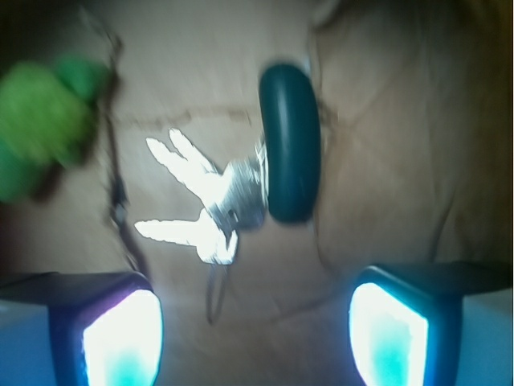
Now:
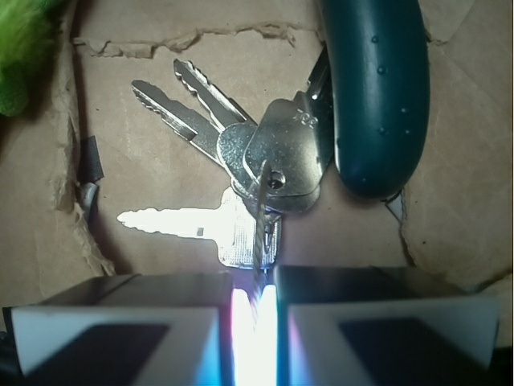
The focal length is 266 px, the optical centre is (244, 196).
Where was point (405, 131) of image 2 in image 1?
[301, 192]
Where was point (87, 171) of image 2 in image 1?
[118, 200]
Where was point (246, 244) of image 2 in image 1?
[216, 247]
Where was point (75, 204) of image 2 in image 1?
[112, 221]
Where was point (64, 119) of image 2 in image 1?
[104, 168]
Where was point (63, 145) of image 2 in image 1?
[104, 185]
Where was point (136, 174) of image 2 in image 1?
[149, 202]
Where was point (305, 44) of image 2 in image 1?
[256, 119]
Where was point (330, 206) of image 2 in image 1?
[269, 226]
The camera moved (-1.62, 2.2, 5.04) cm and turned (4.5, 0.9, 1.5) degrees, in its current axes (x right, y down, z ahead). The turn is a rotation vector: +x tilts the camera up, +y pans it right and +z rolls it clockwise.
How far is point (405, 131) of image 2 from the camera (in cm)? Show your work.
Match in image 1: (301, 192)
Lens distortion: too large to triangulate
Estimated depth ~ 6.2 cm
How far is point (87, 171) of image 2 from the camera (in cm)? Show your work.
Match in image 1: (118, 200)
Lens distortion: small
Without the rotation = (118, 200) rotated by (-4.5, -0.9, -1.5) degrees = (113, 224)
Shift in y = 224 - 171 = 53 px
Pixels from centre = 224 - 196 = 28 px
Depth = (focal length * move down - pixels from centre * move ahead) / shift = (266 * 2.2 - 28 * 5.04) / 53 = (585.2 - 141.12) / 53 = 444.08 / 53 = 8.4 cm
